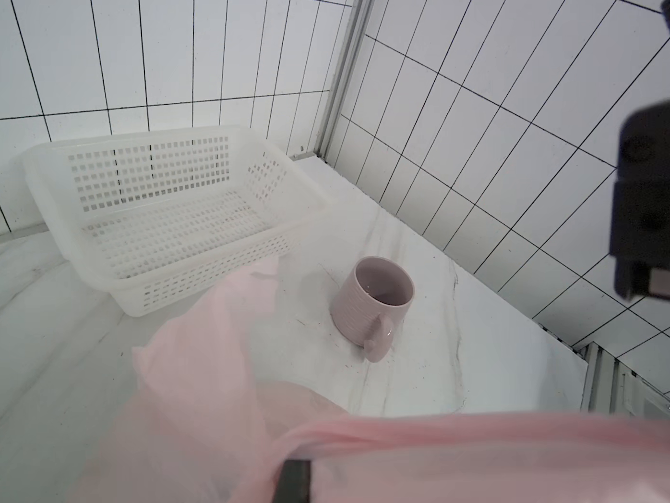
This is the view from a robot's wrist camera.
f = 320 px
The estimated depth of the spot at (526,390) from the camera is 0.52 m.
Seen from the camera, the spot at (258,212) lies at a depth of 0.60 m.
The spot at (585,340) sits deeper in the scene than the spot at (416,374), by 0.19 m.
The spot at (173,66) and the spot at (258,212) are 0.25 m apart.
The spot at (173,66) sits 0.48 m from the camera.
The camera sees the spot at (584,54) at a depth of 0.54 m.
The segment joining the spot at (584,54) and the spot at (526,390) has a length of 0.48 m.
